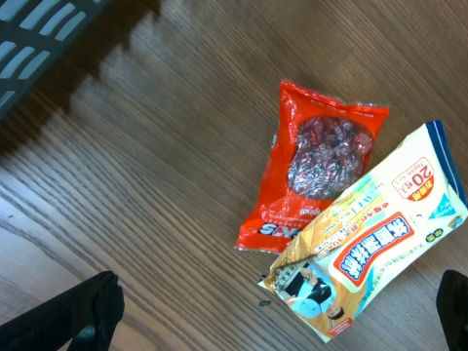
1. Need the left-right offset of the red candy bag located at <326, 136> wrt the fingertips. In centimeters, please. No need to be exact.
It comes to 4 centimeters right.
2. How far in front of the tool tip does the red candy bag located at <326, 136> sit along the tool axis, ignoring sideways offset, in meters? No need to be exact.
I'd say 0.19 meters.
